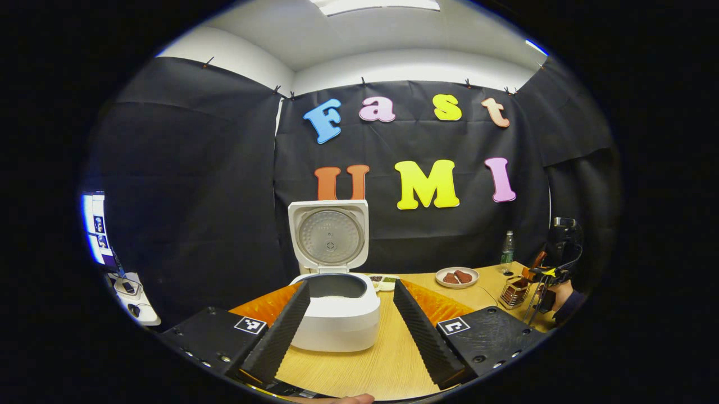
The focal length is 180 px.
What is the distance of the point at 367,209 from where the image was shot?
0.481m

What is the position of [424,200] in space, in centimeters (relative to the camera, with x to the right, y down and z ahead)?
(34.0, -2.2, 87.3)

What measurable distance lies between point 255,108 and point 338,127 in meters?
0.567

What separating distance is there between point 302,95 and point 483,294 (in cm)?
163.5

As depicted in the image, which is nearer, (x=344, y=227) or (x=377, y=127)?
(x=344, y=227)

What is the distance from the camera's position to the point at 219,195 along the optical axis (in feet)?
2.206

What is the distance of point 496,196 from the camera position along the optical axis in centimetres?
74.8

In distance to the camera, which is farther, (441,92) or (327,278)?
(441,92)

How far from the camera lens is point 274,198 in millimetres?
986

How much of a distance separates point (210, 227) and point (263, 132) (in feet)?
2.282

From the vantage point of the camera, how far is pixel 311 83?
1.084 metres

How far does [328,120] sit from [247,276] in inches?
44.47

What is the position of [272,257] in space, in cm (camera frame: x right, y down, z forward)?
(-49.3, 34.9, 90.8)

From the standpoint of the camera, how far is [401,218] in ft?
2.915

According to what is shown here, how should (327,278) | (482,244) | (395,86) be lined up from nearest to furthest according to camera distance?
1. (327,278)
2. (482,244)
3. (395,86)

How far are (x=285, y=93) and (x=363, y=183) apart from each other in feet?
3.458

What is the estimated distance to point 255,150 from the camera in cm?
86.5

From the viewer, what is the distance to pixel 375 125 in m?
0.952

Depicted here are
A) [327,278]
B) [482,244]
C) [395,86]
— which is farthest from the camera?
[395,86]

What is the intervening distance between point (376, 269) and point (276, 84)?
5.554 ft

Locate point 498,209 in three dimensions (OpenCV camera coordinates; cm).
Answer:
(74.8, 3.1, 74.5)

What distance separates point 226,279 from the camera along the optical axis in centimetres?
63.2

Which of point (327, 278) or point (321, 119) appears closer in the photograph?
point (327, 278)
